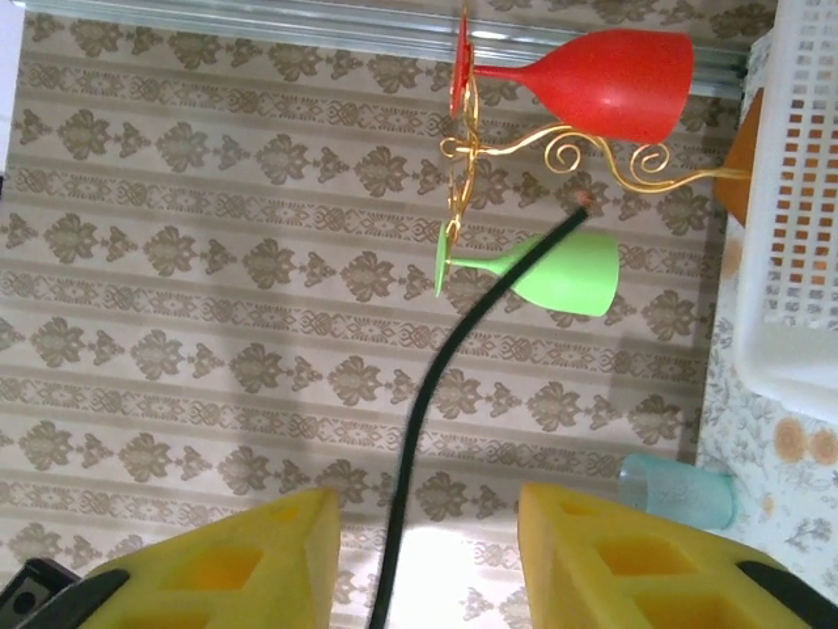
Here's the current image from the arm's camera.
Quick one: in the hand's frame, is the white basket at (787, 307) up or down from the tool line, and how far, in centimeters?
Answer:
It's 7.8 cm down.
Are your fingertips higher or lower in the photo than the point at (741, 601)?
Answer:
In the photo, the fingertips appear higher than the point at (741, 601).
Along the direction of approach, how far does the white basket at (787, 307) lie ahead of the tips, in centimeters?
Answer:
About 26.1 cm, forward only.
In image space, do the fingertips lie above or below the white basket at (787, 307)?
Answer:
The fingertips appear below the white basket at (787, 307) in the image.
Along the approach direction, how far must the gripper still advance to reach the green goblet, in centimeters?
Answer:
Around 38.3 cm forward.
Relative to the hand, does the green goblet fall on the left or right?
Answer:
For the green goblet, it's right.
